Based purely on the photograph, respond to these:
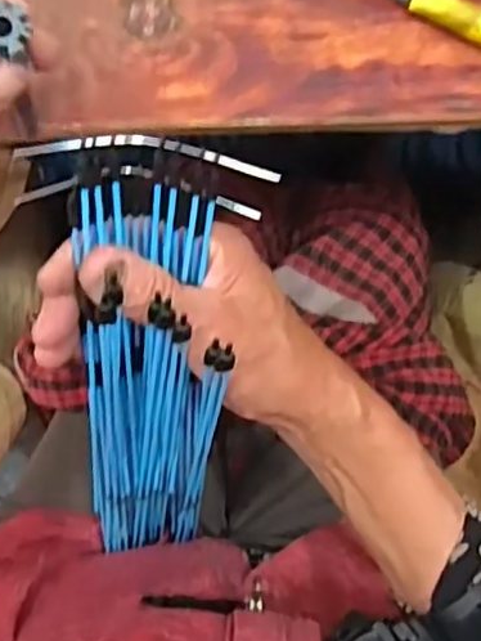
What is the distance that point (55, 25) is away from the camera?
383 mm

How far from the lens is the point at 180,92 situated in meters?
0.381

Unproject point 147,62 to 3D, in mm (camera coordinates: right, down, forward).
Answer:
(-48, -130, 384)

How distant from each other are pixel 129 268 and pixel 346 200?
36.2cm

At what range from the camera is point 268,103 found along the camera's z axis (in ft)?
1.250

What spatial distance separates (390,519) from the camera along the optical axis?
1.131 feet

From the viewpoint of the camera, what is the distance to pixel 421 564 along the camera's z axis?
1.117 ft

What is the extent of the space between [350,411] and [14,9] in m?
0.210

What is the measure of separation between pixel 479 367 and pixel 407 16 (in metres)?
0.541

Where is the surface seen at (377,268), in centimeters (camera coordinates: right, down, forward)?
(10.9, -4.1, 60.0)

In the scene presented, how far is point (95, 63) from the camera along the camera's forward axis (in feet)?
1.253

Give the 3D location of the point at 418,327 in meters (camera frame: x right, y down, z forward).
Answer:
(0.142, 0.007, 0.602)

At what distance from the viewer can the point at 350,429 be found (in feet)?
1.104

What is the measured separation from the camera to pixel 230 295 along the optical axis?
32.0 centimetres

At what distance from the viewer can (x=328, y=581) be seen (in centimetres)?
47.8
